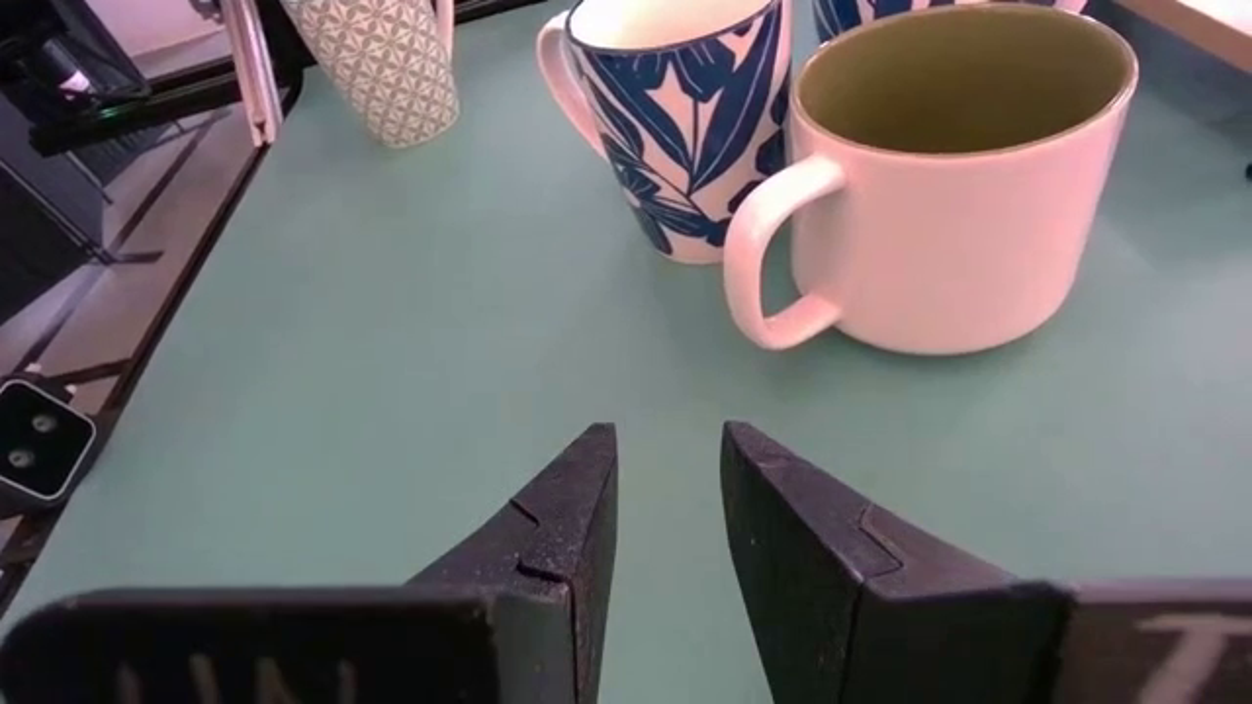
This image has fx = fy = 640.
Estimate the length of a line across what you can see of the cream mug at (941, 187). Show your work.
Physical size: about 9.6 cm
Opposite edges: (791, 139), (1087, 234)
Size in the image = sqrt((1087 - 791)^2 + (234 - 139)^2) = 311 px
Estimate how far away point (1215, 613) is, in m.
0.035
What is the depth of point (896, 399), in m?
0.223
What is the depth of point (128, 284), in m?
2.318
